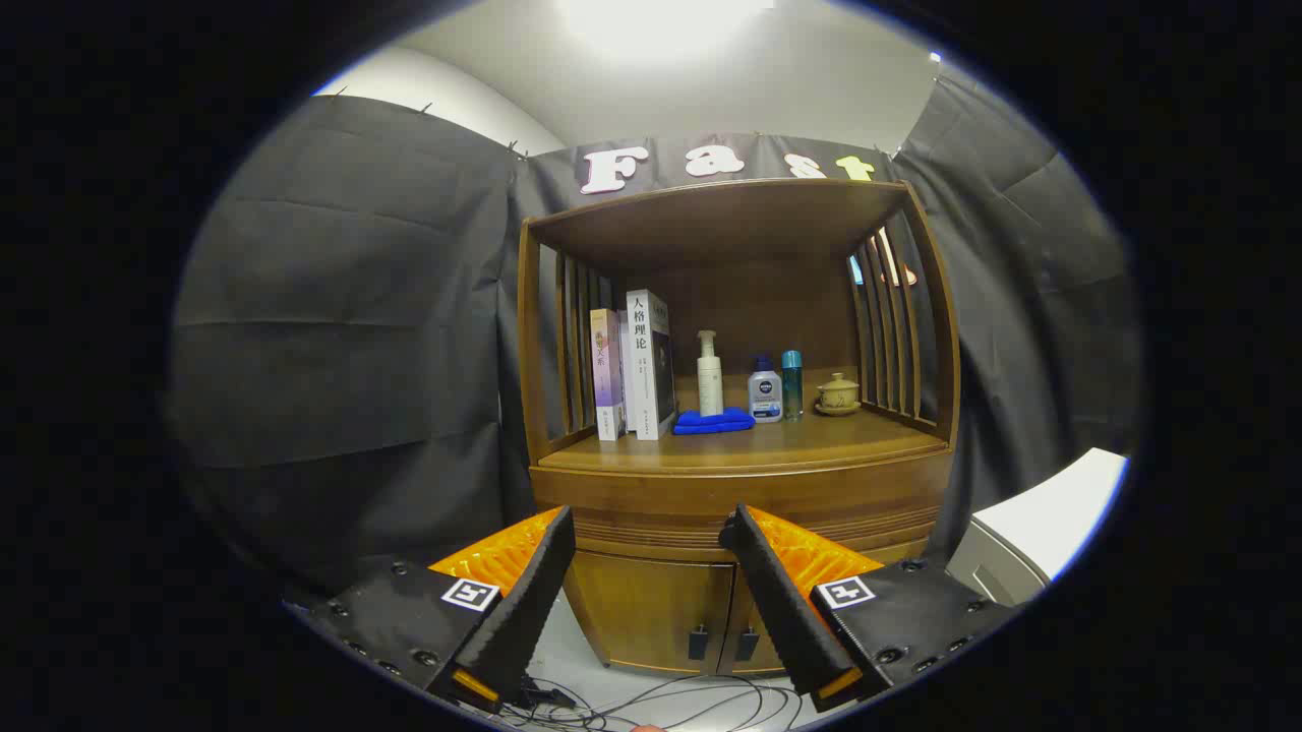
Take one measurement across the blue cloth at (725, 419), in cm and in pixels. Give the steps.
Physical size ≈ 12.8 cm
Opposite edges: (676, 423), (753, 418)
Apparent size = √((753 - 676)² + (423 - 418)²) = 77 px
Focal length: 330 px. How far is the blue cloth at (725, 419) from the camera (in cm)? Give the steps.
Distance = focal length · physical size / apparent size = 330 · 12.8 / 77 = 54.9 cm
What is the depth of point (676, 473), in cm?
36.7
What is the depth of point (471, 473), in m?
0.804
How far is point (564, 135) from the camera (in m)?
1.269
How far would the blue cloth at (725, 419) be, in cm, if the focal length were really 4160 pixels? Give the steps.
Distance = focal length · physical size / apparent size = 4160 · 12.8 / 77 = 691.5 cm
